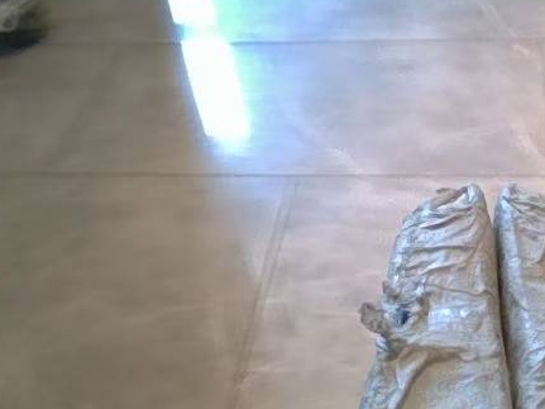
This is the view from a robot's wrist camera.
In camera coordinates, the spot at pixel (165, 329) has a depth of 43 in.
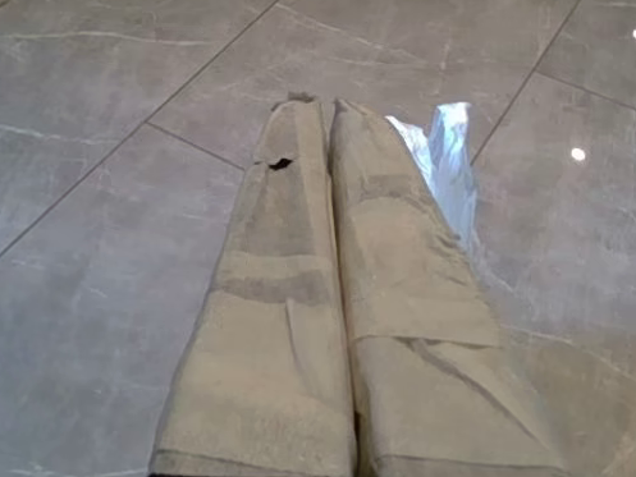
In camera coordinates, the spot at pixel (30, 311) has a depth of 36 in.
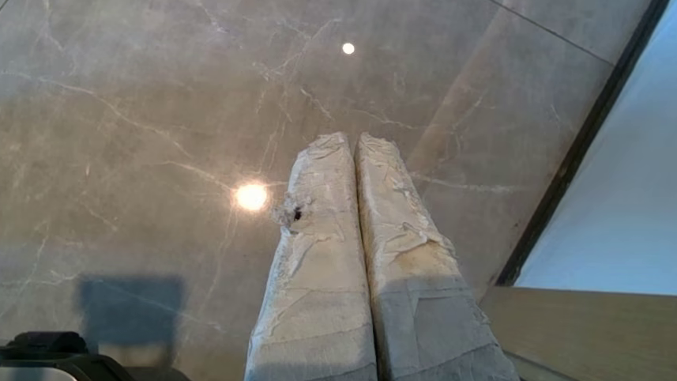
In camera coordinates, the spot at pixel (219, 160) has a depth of 27 in.
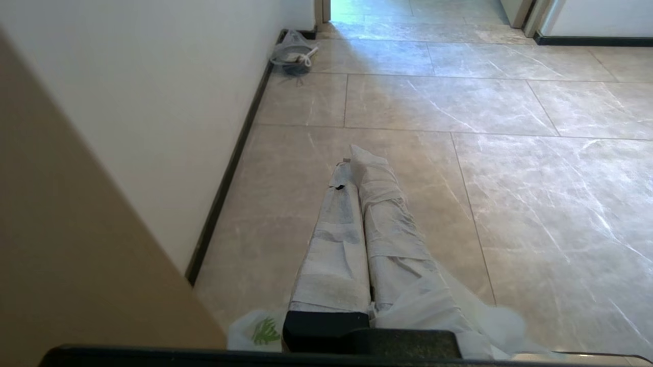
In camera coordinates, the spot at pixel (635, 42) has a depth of 67 in.
